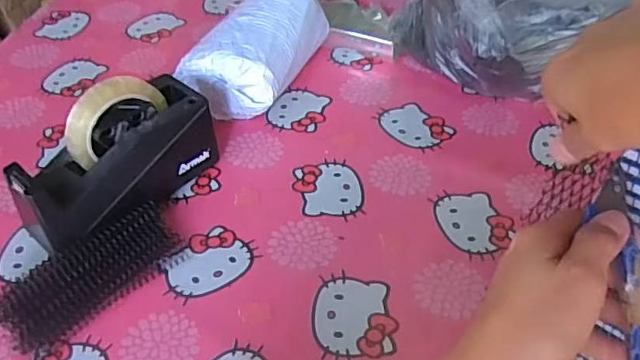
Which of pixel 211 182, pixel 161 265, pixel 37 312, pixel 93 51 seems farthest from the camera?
pixel 93 51

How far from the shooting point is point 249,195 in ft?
2.034

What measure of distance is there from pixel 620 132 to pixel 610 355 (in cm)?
14.2

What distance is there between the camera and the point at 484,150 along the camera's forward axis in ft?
2.182

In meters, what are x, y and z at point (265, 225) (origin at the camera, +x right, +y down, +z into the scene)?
(-0.056, 0.047, 0.589)

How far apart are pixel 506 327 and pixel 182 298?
334mm

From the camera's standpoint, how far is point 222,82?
0.658 metres

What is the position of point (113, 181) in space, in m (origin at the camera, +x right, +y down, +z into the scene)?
(-0.200, 0.002, 0.548)

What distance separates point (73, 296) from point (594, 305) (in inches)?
16.81

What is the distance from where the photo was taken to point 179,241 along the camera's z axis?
56.8 centimetres

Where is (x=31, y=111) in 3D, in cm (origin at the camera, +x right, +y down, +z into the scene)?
(-37.9, -9.0, 74.2)

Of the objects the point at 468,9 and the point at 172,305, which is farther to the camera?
the point at 468,9

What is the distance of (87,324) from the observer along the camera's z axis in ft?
1.654

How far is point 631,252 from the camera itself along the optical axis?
1.075ft

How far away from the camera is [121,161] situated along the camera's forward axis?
548 millimetres

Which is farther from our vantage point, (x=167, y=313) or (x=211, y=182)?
(x=211, y=182)

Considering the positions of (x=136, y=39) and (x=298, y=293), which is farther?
(x=136, y=39)

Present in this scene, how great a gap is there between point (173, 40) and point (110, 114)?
13.36 inches

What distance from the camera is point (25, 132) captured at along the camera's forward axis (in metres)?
0.709

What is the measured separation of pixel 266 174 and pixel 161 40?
34.6 centimetres

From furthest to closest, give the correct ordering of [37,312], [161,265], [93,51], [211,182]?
[93,51] > [211,182] > [161,265] > [37,312]

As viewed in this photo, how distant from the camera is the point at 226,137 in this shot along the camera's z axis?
695 mm

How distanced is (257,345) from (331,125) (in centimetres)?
30.5
